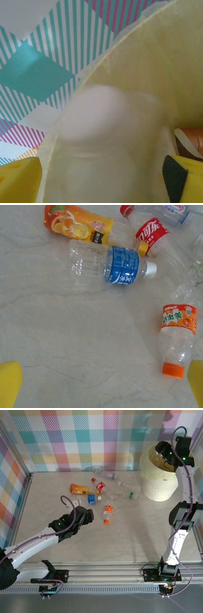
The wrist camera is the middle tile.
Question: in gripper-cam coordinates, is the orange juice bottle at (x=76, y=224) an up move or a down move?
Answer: Up

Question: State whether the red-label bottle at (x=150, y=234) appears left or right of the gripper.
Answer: Right

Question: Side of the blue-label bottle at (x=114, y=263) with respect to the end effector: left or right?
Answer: Right

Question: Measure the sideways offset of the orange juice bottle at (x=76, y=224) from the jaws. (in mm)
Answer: 49mm left

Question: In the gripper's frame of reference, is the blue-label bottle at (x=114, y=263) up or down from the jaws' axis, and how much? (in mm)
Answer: 17mm up

